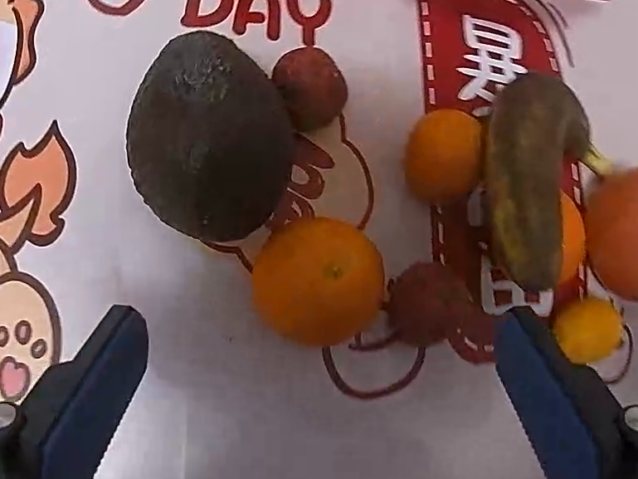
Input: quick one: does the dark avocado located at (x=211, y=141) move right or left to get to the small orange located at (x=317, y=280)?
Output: right
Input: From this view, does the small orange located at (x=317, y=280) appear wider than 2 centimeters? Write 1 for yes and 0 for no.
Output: 1
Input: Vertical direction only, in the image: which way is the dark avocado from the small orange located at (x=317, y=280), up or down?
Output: up
